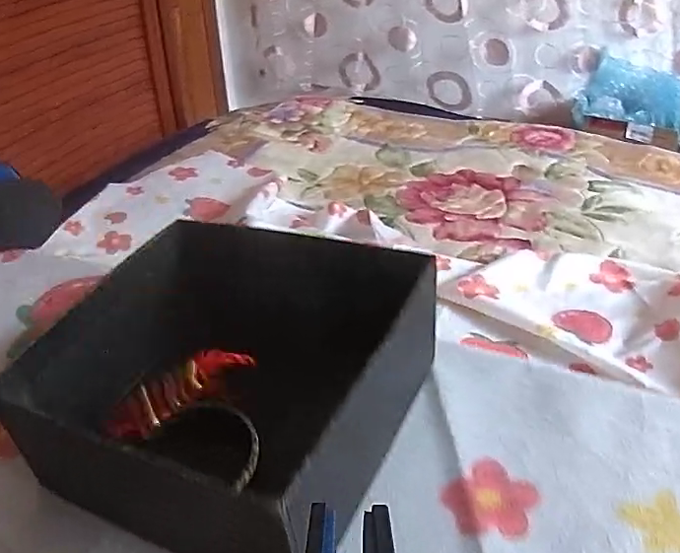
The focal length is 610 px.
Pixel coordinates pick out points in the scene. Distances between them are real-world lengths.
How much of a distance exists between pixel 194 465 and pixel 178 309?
3.58 inches

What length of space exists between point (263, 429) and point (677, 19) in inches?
76.12

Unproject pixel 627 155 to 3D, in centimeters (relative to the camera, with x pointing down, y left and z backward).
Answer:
(-26.9, -58.7, -114.7)

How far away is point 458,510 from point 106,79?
3.956ft

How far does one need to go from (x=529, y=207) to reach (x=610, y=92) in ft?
3.326

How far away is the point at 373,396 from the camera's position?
19.0 cm

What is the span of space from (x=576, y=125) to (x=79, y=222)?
4.584 feet

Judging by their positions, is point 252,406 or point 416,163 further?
point 416,163

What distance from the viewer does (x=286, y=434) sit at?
0.737 feet

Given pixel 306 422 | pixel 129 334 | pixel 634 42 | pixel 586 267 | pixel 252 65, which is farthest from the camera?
pixel 252 65

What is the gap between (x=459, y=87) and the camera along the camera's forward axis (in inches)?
78.87

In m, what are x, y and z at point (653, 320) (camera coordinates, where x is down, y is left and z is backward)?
(0.044, -0.390, -0.686)

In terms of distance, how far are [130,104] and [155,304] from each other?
43.55 inches

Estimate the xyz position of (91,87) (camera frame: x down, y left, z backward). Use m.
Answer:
(-0.399, 0.498, -1.124)

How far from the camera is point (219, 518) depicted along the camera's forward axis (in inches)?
6.13

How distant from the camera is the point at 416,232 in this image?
95.0cm

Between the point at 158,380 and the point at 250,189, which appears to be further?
the point at 250,189

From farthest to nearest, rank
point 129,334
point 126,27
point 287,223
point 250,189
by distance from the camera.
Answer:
point 126,27
point 250,189
point 287,223
point 129,334

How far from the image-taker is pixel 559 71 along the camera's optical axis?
183.1 centimetres

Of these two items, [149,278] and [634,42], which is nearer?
[149,278]

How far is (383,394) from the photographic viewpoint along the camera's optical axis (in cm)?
19.9

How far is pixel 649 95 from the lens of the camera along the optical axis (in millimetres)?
1661

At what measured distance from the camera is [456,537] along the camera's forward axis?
0.189 metres
